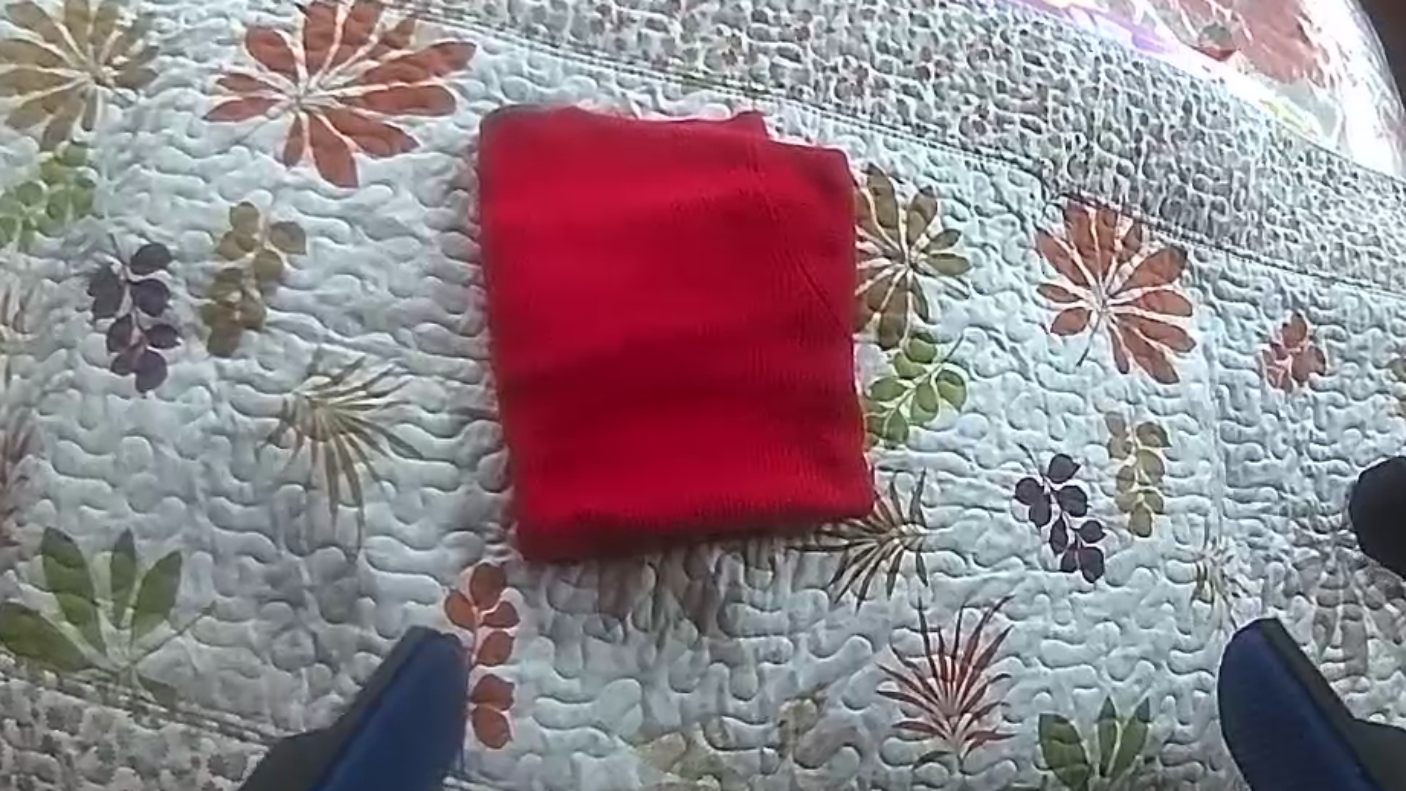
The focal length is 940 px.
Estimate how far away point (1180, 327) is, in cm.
72.4
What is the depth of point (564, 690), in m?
0.471
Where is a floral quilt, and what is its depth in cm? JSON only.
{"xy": [81, 316], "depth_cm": 41.3}
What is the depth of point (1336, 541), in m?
0.712
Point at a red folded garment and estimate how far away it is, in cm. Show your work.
Location: (677, 332)
Edges: (489, 338), (860, 313)
Apparent span = √((860 − 489)² + (338 − 313)²) = 372 px
True span ≈ 23.0 cm
Depth = focal length × true span ÷ apparent span = 940 × 23.0 ÷ 372 = 58.1 cm
